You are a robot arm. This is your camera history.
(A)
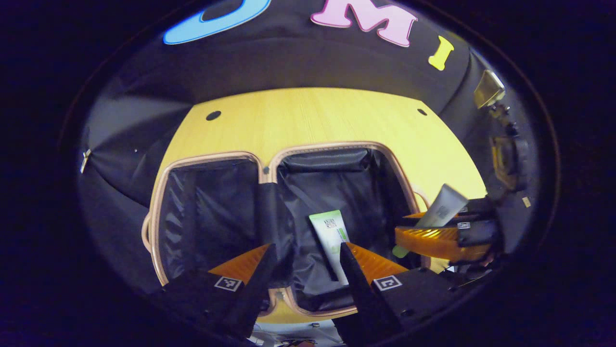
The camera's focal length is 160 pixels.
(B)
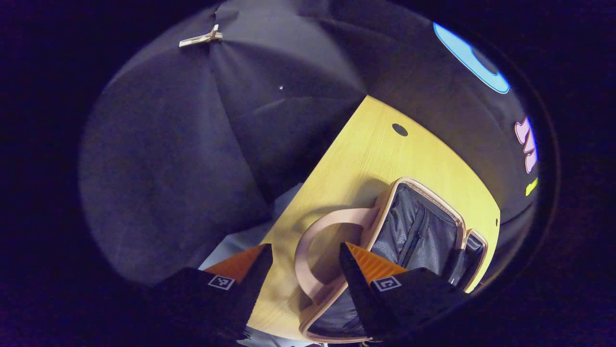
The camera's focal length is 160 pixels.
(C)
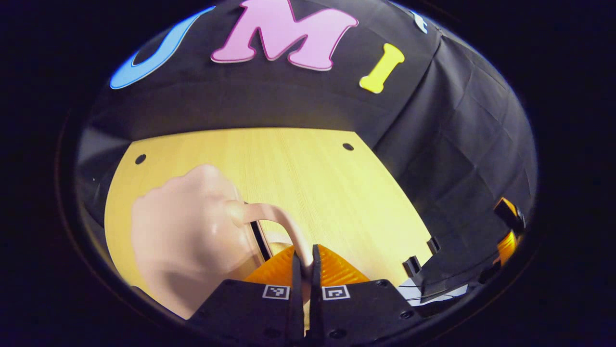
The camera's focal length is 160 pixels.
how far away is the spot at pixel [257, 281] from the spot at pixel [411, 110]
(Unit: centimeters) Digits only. 96.8
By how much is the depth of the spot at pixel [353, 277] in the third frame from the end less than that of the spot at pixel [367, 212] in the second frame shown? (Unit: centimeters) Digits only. 11.9
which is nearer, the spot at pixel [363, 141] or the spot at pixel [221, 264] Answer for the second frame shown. spot at pixel [221, 264]
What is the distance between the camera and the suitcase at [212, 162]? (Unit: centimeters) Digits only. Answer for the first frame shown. 26.1
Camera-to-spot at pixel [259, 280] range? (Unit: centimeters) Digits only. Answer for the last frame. 7.3
